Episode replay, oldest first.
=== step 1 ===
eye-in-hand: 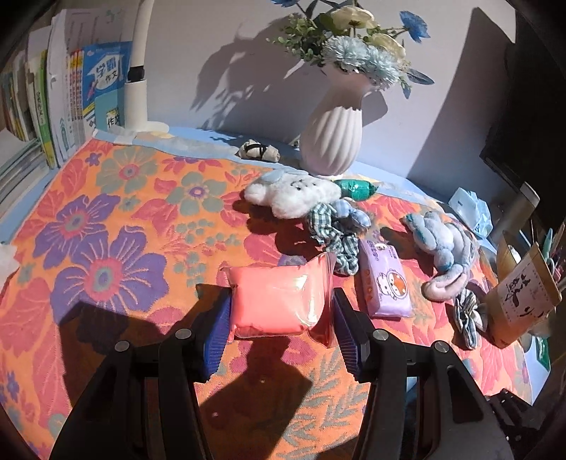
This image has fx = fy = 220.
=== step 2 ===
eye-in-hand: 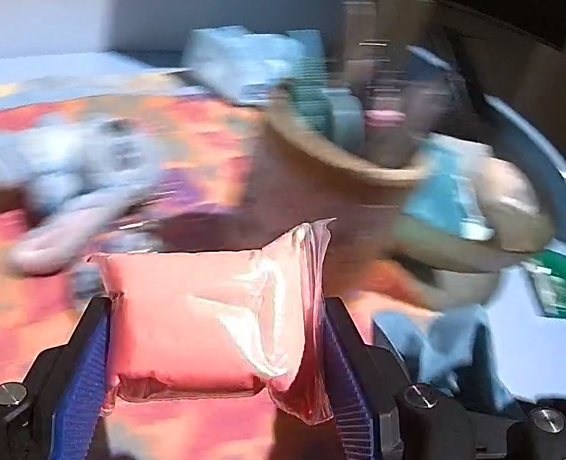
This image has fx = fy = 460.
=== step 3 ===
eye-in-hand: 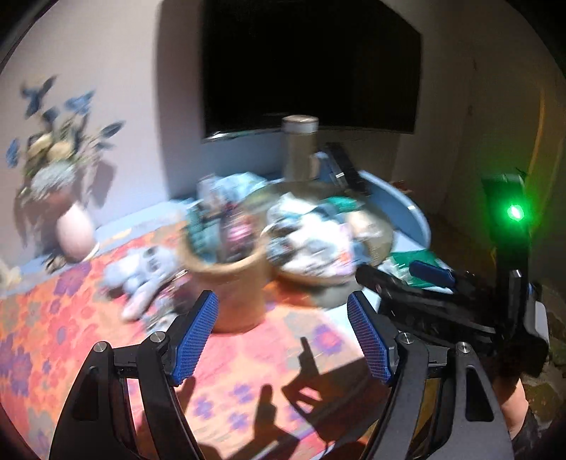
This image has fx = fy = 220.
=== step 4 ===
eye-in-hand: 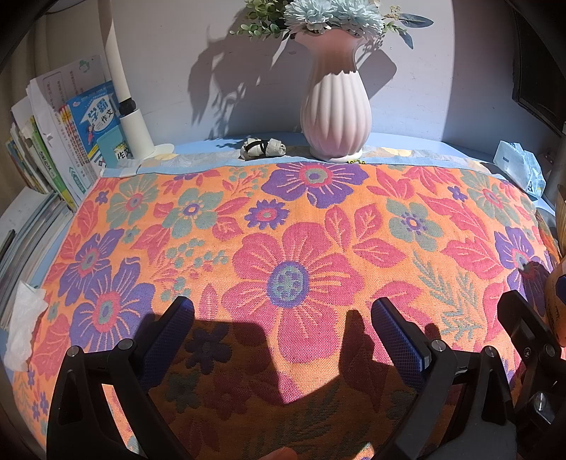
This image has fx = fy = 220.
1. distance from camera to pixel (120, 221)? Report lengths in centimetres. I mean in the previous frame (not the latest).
~44.6 centimetres
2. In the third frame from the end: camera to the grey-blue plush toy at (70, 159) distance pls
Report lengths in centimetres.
~26.2 centimetres
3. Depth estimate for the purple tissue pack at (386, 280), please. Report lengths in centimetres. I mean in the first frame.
~17.0 centimetres
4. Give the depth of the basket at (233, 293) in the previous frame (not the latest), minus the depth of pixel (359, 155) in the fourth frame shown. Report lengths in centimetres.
-5.7 centimetres
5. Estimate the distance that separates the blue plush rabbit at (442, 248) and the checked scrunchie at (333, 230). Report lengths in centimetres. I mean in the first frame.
~15.3 centimetres
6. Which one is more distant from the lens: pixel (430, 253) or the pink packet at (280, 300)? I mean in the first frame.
pixel (430, 253)
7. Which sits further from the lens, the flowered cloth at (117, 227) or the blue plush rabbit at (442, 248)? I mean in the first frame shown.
the blue plush rabbit
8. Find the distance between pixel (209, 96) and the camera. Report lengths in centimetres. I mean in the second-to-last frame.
~34.7 centimetres
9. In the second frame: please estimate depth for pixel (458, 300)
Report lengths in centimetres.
~34.9 centimetres
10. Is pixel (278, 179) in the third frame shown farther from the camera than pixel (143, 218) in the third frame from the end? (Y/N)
Y
